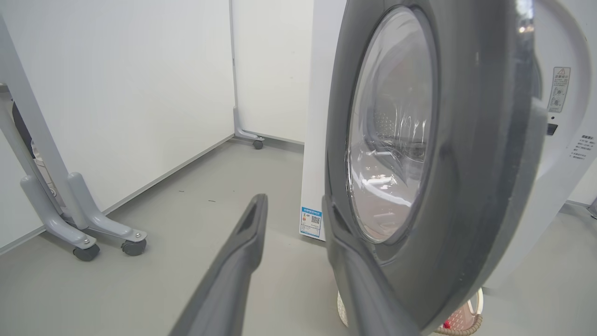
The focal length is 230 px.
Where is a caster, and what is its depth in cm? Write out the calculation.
Position in the image: (133, 248)
Edges: (122, 248), (145, 247)
Size in the image = sqrt((145 - 122)**2 + (248 - 247)**2) = 23 px
Real size ~ 5.4 cm
Depth = focal length * real size / size in the image = 230 * 5.4 / 23 = 54.0 cm
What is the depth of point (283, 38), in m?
1.002
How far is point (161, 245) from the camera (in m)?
0.583
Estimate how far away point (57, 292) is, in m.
0.442
